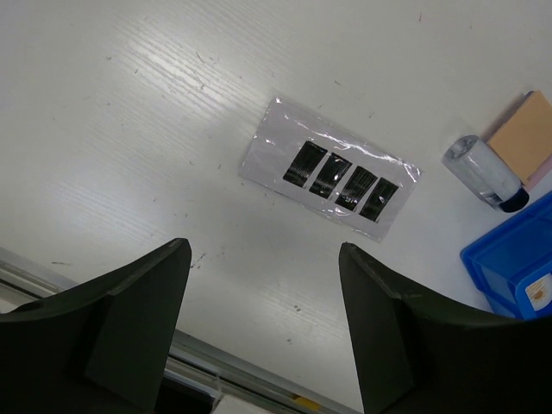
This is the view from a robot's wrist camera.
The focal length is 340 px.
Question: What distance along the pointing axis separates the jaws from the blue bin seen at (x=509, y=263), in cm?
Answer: Roughly 8.8 cm.

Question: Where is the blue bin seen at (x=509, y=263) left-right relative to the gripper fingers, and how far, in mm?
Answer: 234 mm right.

